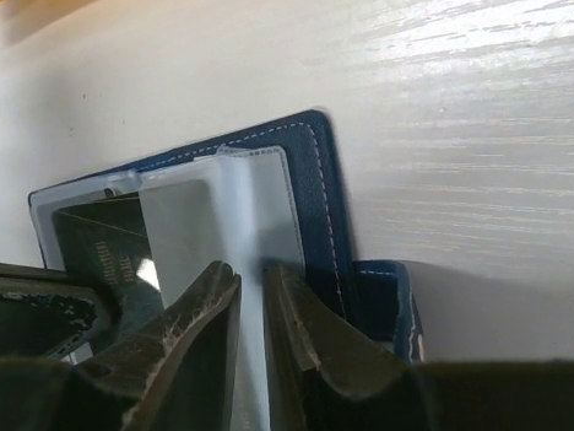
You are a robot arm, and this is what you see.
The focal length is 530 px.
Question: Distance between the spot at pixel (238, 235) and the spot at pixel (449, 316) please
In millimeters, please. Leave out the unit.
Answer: 64

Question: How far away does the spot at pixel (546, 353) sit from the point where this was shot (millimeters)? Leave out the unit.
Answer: 118

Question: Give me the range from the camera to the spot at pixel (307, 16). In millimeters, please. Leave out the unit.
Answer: 137

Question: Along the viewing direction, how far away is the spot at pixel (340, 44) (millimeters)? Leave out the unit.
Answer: 133

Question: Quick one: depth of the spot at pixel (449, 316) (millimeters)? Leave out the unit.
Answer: 129

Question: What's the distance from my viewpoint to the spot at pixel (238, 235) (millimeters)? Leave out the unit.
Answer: 159

